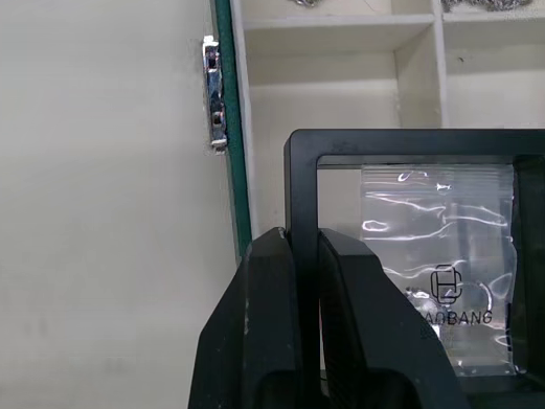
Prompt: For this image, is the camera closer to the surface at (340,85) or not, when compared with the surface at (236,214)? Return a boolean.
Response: false

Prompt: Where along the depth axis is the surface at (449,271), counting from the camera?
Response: approx. 0.102 m

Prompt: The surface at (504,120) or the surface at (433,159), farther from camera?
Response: the surface at (504,120)

